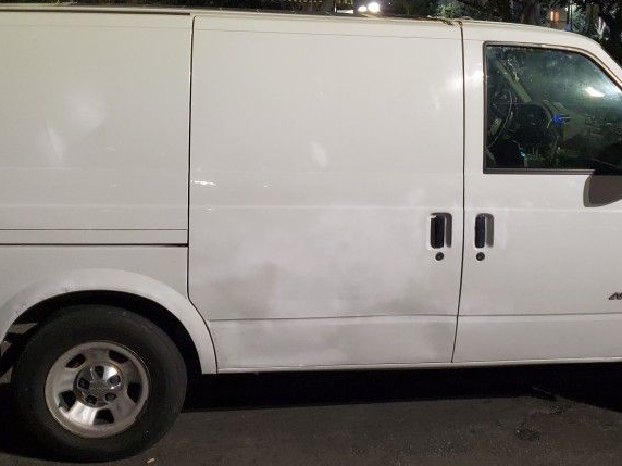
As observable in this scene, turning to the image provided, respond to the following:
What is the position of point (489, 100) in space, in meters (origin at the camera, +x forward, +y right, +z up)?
(4.05, 0.85, 0.63)

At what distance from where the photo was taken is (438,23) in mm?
4103

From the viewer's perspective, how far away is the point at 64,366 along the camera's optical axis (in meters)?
4.04

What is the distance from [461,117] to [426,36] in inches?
16.5

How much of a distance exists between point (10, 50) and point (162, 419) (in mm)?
1817

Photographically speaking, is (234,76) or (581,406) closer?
(234,76)

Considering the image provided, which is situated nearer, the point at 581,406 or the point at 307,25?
the point at 307,25

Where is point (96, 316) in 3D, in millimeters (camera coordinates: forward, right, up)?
(3960, -972, -378)

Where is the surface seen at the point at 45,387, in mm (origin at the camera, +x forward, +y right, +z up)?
(4003, -1210, -702)

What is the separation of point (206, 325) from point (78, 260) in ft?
2.12

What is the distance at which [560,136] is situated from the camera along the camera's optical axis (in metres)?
4.23

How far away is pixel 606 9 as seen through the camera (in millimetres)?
50775

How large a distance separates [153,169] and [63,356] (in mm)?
964

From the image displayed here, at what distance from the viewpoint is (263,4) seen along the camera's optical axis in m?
38.4

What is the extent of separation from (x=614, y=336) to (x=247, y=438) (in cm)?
192

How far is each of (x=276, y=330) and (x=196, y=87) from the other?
46.8 inches

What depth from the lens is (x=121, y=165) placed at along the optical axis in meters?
3.83

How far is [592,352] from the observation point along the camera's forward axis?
4.37 metres

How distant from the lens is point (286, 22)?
156 inches

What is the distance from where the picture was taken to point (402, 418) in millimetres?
4568
